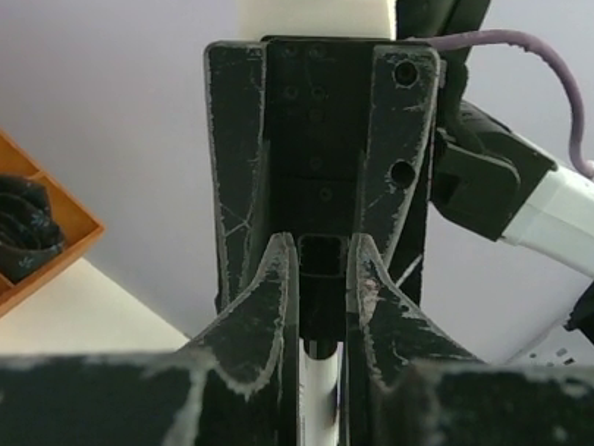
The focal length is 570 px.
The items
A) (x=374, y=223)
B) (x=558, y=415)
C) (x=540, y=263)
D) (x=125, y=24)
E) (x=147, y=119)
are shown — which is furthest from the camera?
(x=540, y=263)

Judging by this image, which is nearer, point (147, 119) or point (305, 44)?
point (305, 44)

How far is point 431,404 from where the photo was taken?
1.49 inches

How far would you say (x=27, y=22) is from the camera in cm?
62.1

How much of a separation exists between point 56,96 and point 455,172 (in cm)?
52.2

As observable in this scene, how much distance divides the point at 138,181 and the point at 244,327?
633 millimetres

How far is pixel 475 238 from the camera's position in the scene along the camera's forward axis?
72.2 cm

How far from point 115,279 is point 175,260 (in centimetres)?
7.7

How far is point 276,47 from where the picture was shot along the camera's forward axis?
191mm

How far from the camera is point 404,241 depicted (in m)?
0.205

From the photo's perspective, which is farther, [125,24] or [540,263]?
[540,263]

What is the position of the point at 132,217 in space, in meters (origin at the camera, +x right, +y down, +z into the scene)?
(-0.198, -0.007, 0.709)

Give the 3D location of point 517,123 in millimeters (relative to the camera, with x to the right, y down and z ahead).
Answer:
(267, -120, 671)

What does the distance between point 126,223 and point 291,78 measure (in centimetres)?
55.9

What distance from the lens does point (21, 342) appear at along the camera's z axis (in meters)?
0.504

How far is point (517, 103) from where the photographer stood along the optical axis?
0.662 metres

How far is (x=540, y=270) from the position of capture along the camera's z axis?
74.2cm

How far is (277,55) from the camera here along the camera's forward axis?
0.192 meters

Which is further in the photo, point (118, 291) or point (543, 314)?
point (543, 314)

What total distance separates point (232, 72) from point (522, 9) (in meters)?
0.556

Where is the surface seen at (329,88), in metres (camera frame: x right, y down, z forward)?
(0.011, -0.046, 0.193)

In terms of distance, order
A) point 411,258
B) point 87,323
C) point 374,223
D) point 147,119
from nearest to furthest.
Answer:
point 374,223 → point 411,258 → point 87,323 → point 147,119

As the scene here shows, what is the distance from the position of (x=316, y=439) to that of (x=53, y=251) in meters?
0.435
